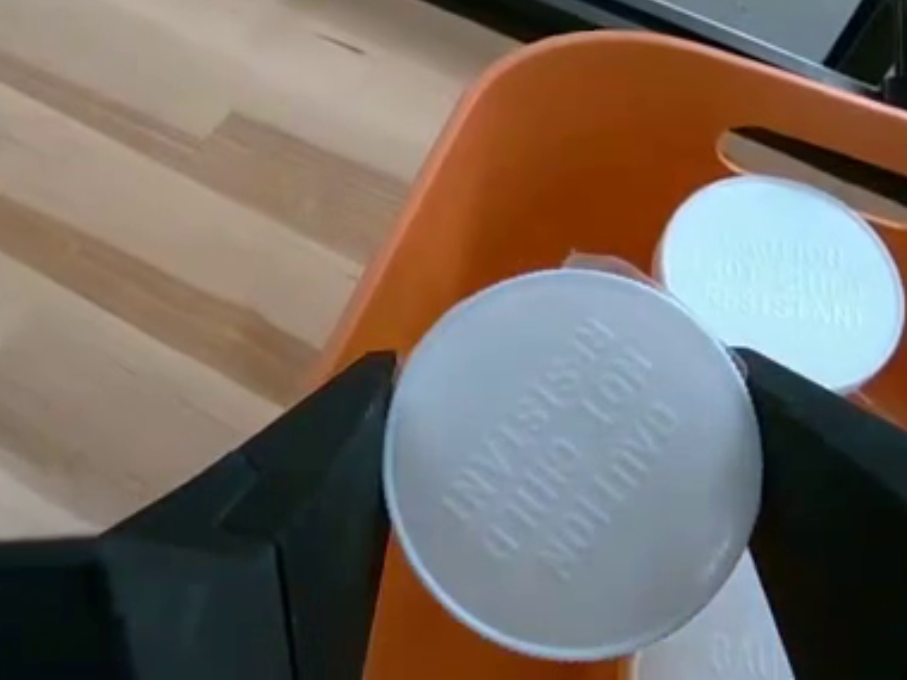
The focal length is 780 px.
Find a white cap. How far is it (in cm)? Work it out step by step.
Pixel: (571, 442)
Endpoints: (385, 465), (760, 465)
Size in the image = 760 - 385 = 375 px
True size ≈ 4.3 cm
Depth = focal length × true size / size in the image = 780 × 4.3 / 375 = 8.9 cm
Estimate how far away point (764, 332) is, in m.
0.150
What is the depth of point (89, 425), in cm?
19.0
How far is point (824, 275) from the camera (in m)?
0.156
